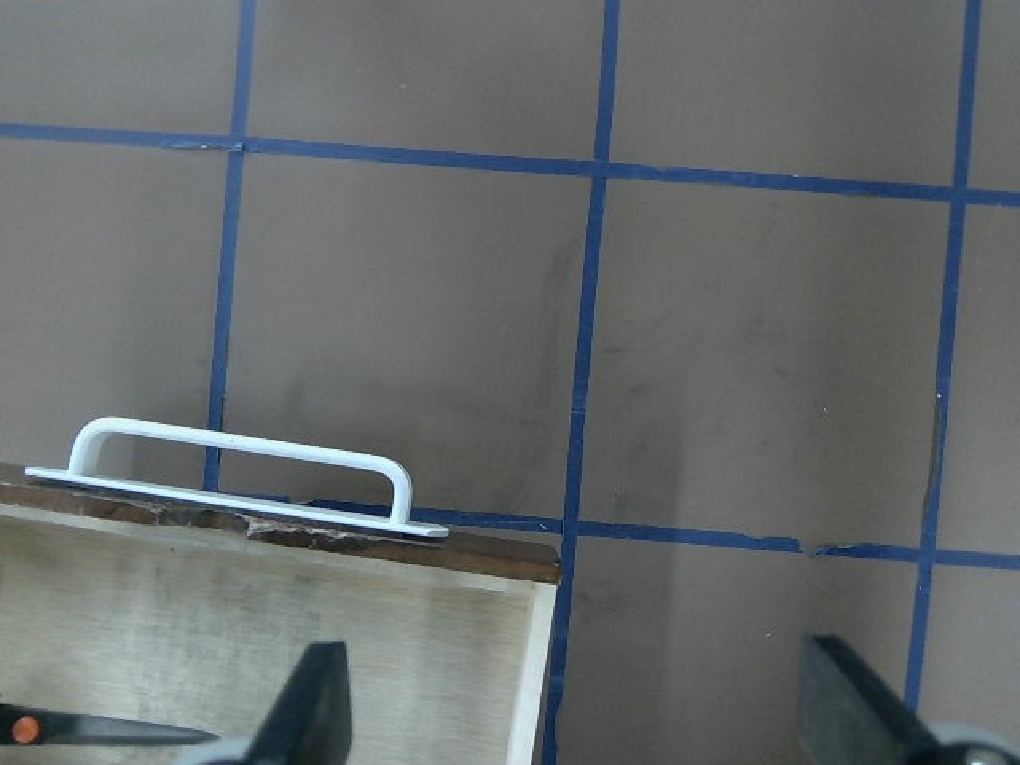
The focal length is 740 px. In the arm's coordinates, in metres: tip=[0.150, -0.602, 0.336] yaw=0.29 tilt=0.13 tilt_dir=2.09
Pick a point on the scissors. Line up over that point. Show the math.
Scissors: pixel (26, 725)
Where the gripper would land: (547, 483)
Offset right in the image ≈ -0.213 m
Offset up in the image ≈ -0.072 m
Image right, in the arm's axes = (cos(yaw), sin(yaw)) = (cos(0.29), sin(0.29)) = (0.958, 0.286)
Image up, in the arm's axes = (-sin(yaw), cos(yaw)) = (-0.286, 0.958)
Move = offset right × image right + offset up × image up = -0.213 × (0.958, 0.286) + (-0.072) × (-0.286, 0.958) = (-0.183, -0.130) m
Goal = tip + move = (0.150, -0.602) + (-0.183, -0.130) = (-0.033, -0.732) m
Length of the move = √((-0.183)² + (-0.130)²) = 0.224 m
Already lined up (within 0.02 m)? 0.224 ≥ 0.02, so no
